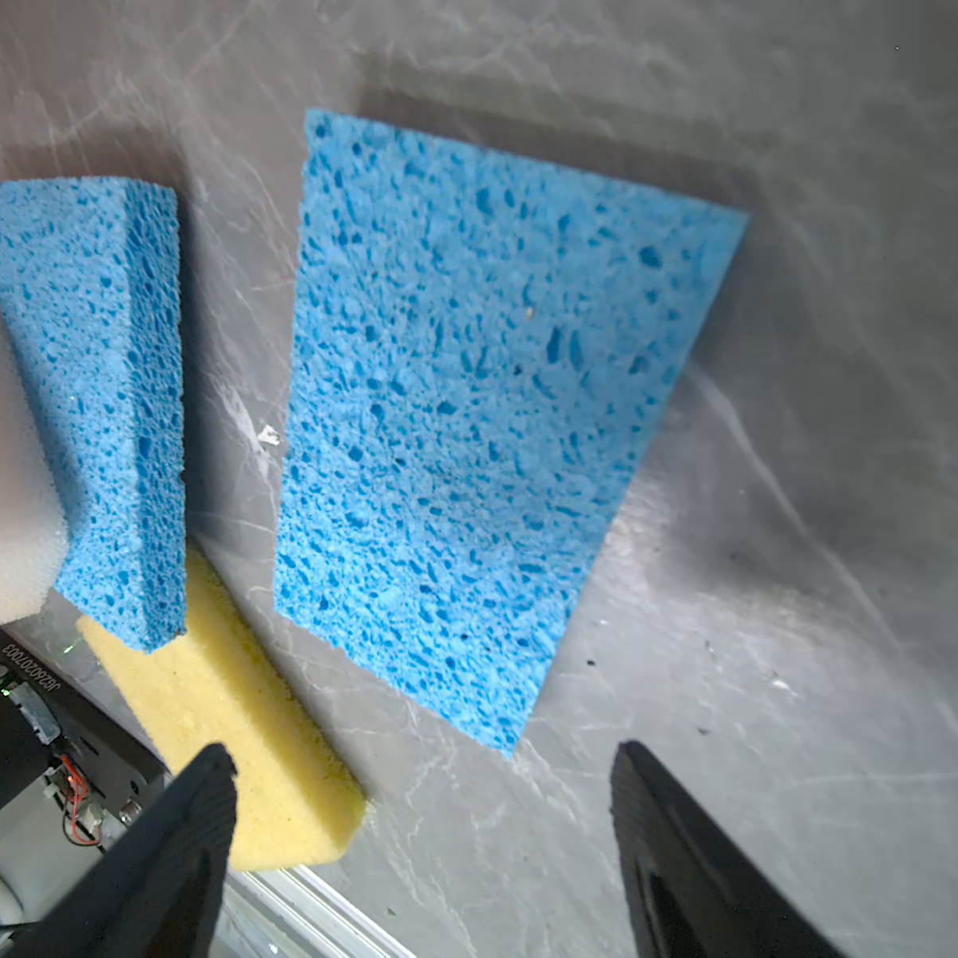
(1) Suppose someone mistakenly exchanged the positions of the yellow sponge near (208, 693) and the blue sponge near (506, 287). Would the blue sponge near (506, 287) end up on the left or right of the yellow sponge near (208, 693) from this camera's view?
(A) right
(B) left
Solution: B
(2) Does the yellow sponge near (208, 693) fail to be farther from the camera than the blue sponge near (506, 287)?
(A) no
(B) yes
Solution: A
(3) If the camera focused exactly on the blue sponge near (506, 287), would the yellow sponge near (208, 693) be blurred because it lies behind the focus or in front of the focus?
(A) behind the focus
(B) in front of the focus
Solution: A
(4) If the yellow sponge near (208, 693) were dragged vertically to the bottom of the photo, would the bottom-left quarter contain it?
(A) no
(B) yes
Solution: B
